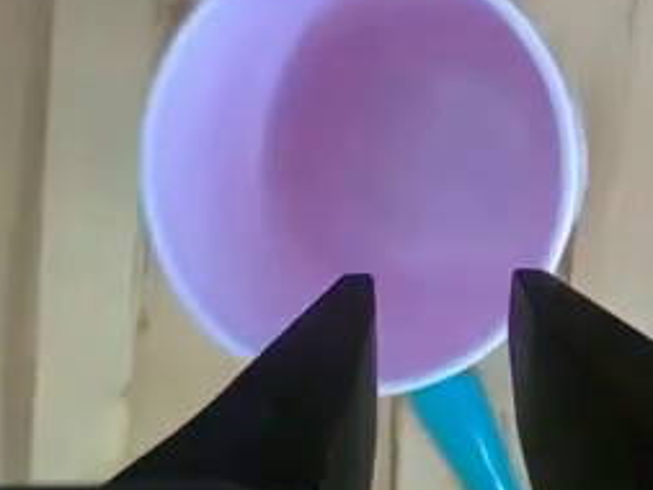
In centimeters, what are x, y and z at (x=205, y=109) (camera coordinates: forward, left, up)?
(17.4, 2.5, 2.8)

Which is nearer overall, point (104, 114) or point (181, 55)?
point (181, 55)

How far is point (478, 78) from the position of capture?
191 mm

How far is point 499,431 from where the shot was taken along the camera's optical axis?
245mm

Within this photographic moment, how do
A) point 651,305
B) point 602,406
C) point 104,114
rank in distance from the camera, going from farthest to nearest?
1. point 104,114
2. point 651,305
3. point 602,406

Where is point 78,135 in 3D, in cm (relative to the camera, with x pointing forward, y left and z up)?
(28.4, 8.3, 3.7)

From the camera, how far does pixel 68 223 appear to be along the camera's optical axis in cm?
28.8

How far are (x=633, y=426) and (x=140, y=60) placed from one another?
23.6 cm

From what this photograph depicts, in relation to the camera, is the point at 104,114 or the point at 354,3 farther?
the point at 104,114

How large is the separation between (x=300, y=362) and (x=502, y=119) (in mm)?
125

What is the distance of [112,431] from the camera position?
0.29 meters

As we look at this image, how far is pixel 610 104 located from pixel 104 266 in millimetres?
170

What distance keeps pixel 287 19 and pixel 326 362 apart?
11.0cm

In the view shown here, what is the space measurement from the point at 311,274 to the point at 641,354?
0.388 feet

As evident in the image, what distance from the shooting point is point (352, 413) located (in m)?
0.08

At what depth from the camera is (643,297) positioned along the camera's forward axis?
0.745 ft

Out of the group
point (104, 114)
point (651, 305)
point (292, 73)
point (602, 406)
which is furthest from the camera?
point (104, 114)

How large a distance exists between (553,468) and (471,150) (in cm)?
11.6

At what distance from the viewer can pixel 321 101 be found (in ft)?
0.63

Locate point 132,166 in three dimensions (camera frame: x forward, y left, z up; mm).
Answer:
(277, 63, 26)

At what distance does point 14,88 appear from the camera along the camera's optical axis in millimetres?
291

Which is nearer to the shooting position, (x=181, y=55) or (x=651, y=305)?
(x=181, y=55)

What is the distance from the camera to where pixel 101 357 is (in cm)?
28.9
